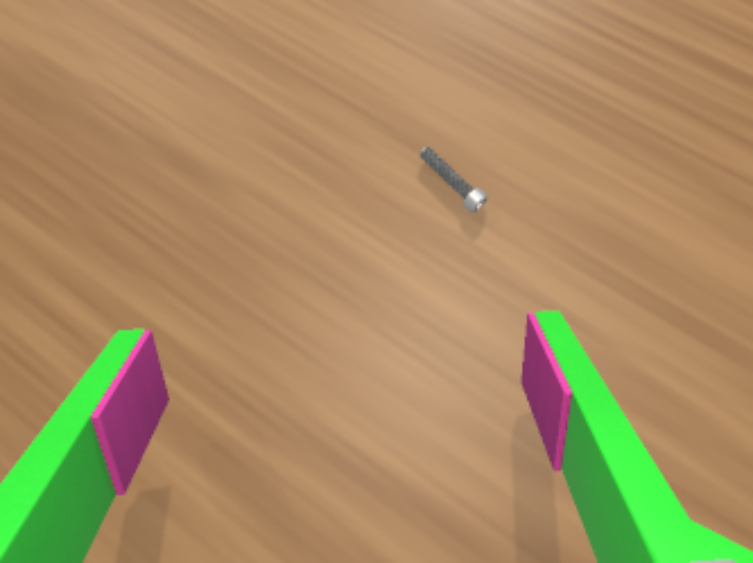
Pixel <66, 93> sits 12.2 cm from the gripper's fingertips.
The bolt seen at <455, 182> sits 5.5 cm from the gripper's fingertips.
